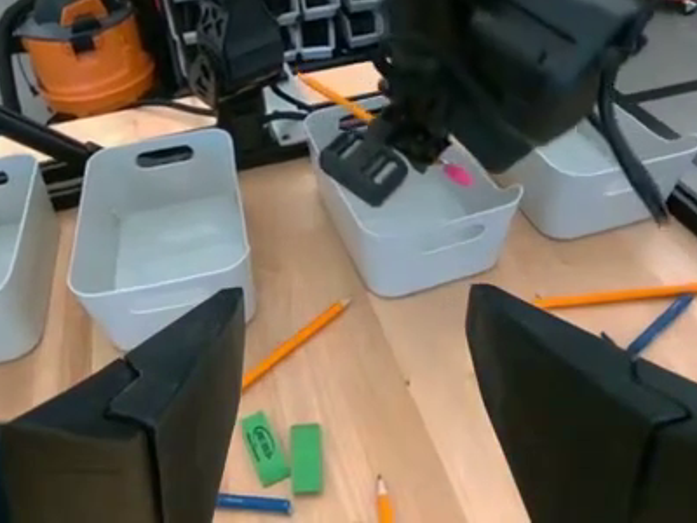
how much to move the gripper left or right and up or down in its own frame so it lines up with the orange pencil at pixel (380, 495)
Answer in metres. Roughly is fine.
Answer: right 0.04 metres, down 0.24 metres
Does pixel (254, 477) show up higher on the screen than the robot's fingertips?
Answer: no
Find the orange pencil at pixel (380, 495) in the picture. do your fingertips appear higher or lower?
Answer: higher
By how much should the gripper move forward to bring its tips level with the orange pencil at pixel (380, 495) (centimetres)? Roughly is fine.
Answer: 18 centimetres
